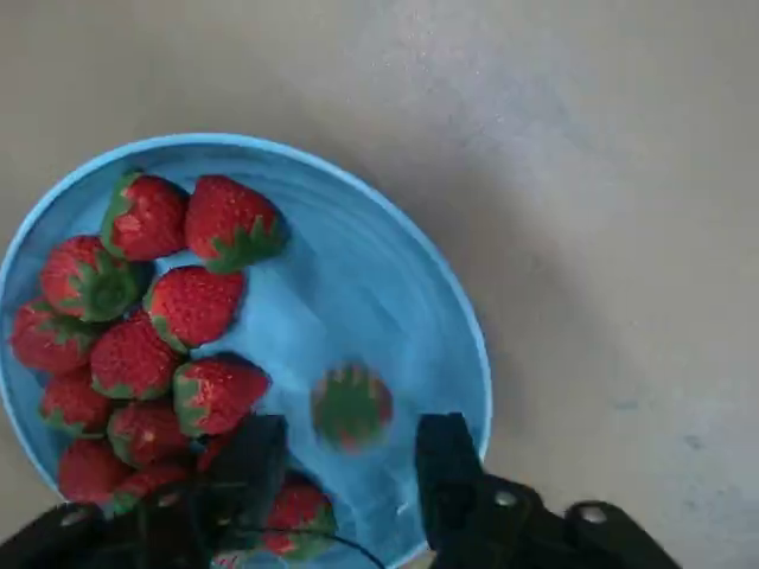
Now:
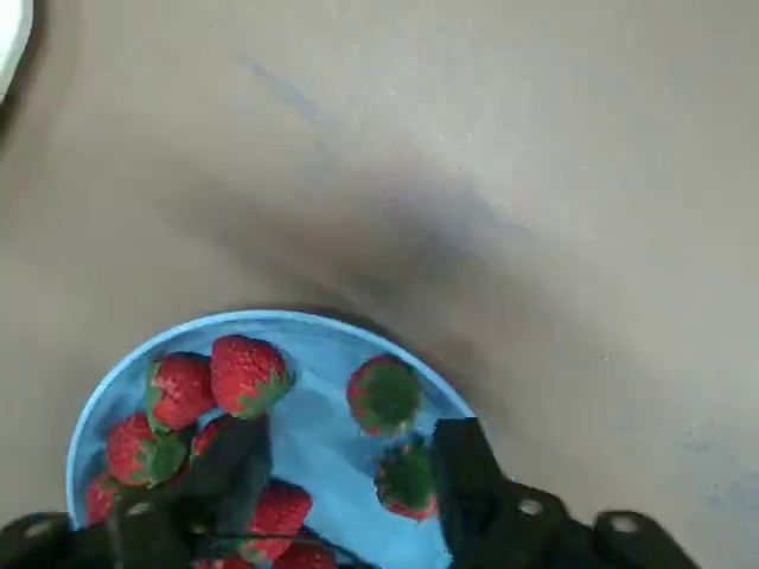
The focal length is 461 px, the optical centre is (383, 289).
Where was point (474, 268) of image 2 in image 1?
[523, 174]
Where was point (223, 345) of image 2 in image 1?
[208, 179]
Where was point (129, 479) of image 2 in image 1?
[61, 305]
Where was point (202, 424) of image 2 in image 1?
[164, 268]
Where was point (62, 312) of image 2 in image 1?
[24, 95]
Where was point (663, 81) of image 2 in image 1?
out of view
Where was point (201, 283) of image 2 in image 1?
[199, 105]
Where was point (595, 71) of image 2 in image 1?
out of view
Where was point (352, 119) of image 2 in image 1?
out of view
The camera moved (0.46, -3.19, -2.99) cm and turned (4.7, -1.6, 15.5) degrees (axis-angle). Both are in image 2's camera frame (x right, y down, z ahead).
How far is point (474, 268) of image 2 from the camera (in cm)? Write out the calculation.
Same point in image 1: (523, 174)
Lens distortion: small
Corrected for the turn = (523, 174) rotated by (-4.7, 1.6, -15.5) degrees = (504, 178)
Shift in y = 178 − 268 = -90 px
Pixels from centre = 178 − 289 = -111 px
Depth = (focal length × move down − pixels from centre × move ahead) / shift = (461 × (-3.19) − (-111) × (-2.99)) / (-90) = (-1470.59 − 331.89) / (-90) = -1802.48 / (-90) = 20.0 cm
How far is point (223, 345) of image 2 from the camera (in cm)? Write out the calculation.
Same point in image 1: (208, 179)
Lens distortion: small
Corrected for the turn = (208, 179) rotated by (-4.7, 1.6, -15.5) degrees = (207, 266)
Shift in y = 266 − 345 = -79 px
Pixels from centre = 266 − 289 = -23 px
Depth = (focal length × move down − pixels from centre × move ahead) / shift = (461 × (-3.19) − (-23) × (-2.99)) / (-79) = (-1470.59 − 68.77) / (-79) = -1539.36 / (-79) = 19.5 cm
